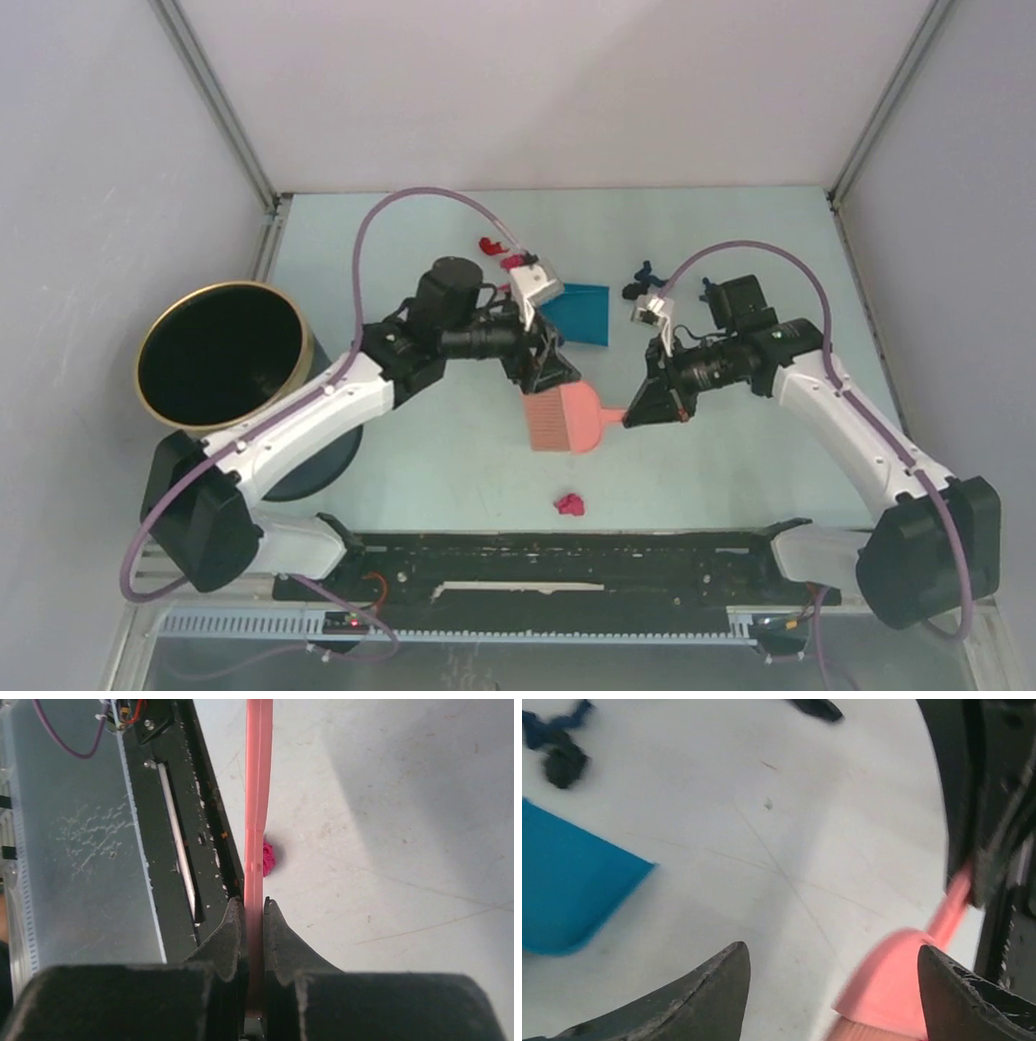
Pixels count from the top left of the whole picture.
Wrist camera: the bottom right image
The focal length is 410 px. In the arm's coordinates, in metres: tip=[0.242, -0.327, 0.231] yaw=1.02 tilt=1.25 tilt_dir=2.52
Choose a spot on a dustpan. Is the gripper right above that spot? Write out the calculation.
Dustpan: at (536, 889)
Spot straight below the gripper: (779, 1014)
Offset right in the image ≈ -0.207 m
Offset up in the image ≈ 0.095 m
Image right, in the arm's axes = (cos(yaw), sin(yaw)) = (cos(1.02), sin(1.02)) = (0.523, 0.852)
Image up, in the arm's axes = (-sin(yaw), cos(yaw)) = (-0.852, 0.523)
Move = offset right × image right + offset up × image up = -0.207 × (0.523, 0.852) + 0.095 × (-0.852, 0.523) = (-0.189, -0.127) m
Goal = tip + move = (0.242, -0.327) + (-0.189, -0.127) = (0.053, -0.454) m
Distance to move = √((-0.189)² + (-0.127)²) = 0.228 m
Lined up (within 0.02 m)? 0.228 ≥ 0.02, so no
